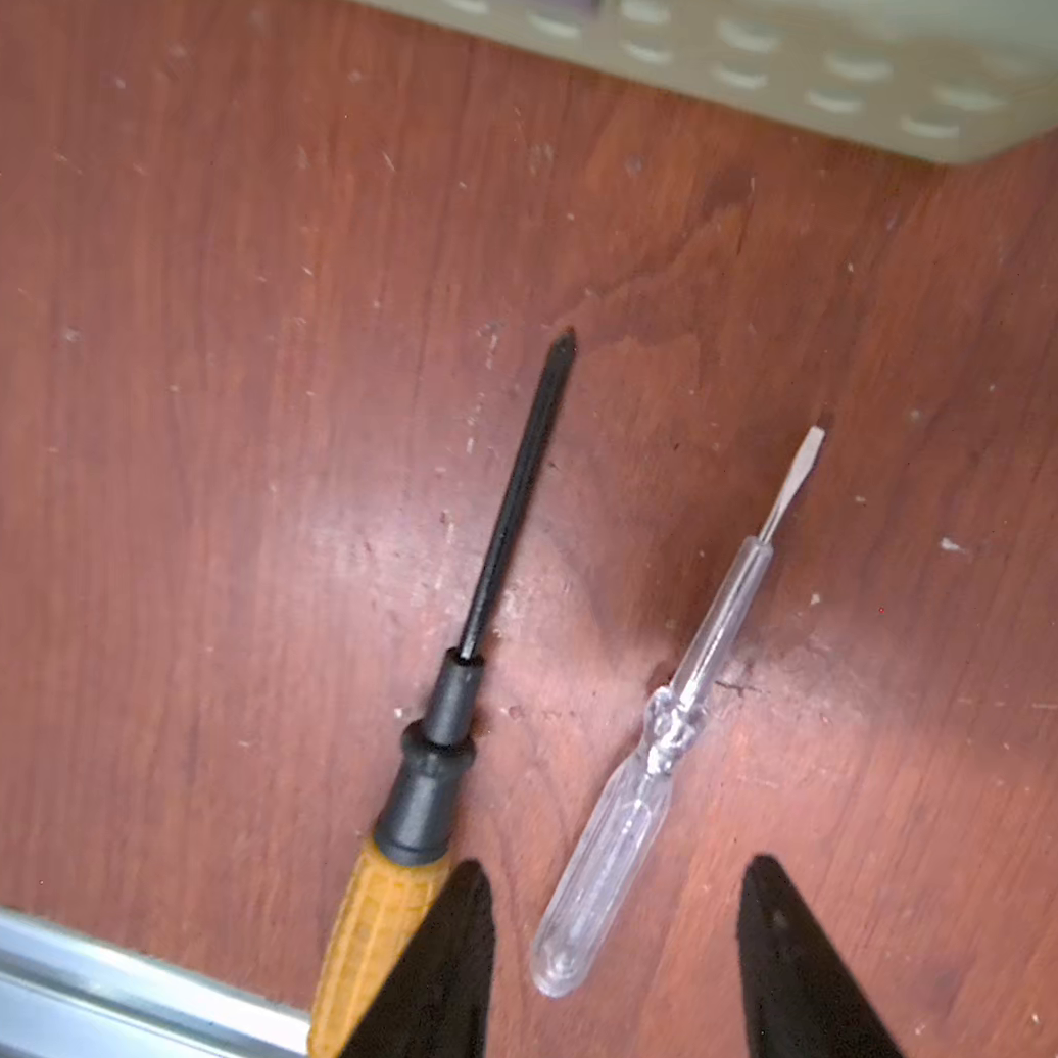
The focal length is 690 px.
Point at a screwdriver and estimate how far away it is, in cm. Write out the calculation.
Location: (631, 808)
Opposite edges: (543, 993), (815, 425)
Span in the image = √((815 - 543)² + (993 - 425)²) = 630 px
Actual span ≈ 13.0 cm
Depth = focal length · actual span / span in the image = 690 · 13.0 / 630 = 14.2 cm
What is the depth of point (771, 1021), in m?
0.08
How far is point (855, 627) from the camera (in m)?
0.14
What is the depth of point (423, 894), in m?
0.15
